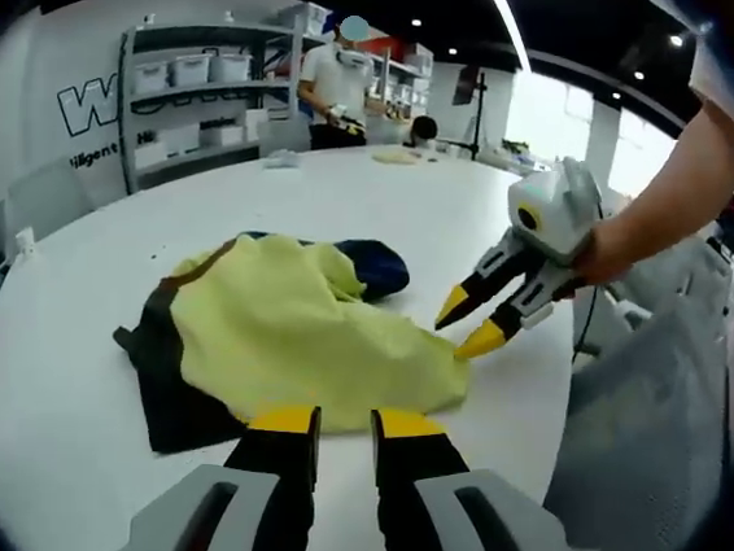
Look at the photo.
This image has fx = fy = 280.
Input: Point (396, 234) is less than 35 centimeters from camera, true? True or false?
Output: false
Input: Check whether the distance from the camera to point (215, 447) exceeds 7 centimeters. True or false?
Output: true
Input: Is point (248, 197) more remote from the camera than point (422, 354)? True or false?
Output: true
